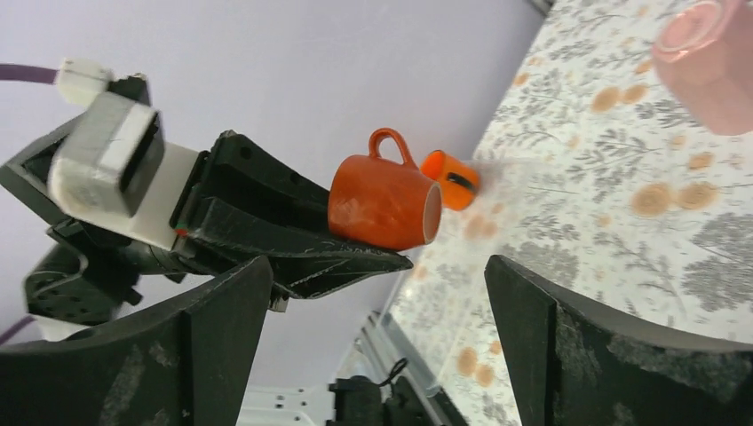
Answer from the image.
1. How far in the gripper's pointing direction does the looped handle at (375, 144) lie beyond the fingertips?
~11.1 centimeters
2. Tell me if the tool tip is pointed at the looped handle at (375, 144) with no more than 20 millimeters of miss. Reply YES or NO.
NO
